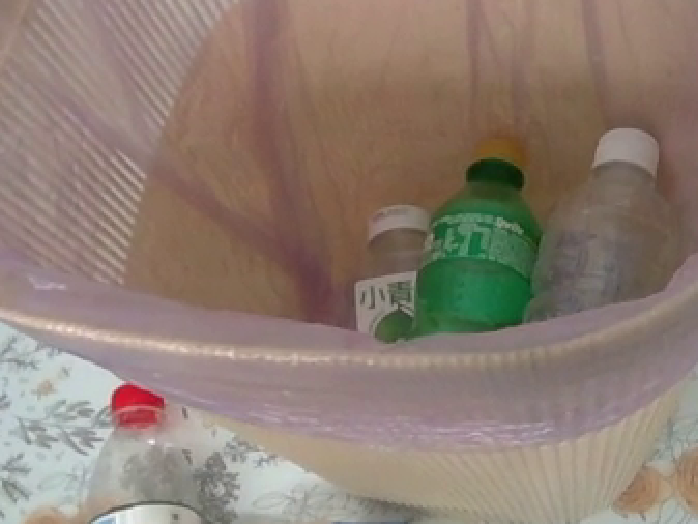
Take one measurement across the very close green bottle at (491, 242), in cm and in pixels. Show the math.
Real size: about 5.5 cm
Endpoints: (429, 232), (537, 250)
Apparent size = sqrt((537 - 429)^2 + (250 - 232)^2) = 109 px
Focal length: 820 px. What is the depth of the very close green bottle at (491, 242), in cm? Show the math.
Distance = focal length * real size / apparent size = 820 * 5.5 / 109 = 41.4 cm
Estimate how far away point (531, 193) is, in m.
0.463
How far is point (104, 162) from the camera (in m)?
0.312
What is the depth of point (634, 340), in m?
0.166
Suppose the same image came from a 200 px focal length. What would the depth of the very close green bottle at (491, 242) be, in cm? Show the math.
Distance = focal length * real size / apparent size = 200 * 5.5 / 109 = 10.1 cm
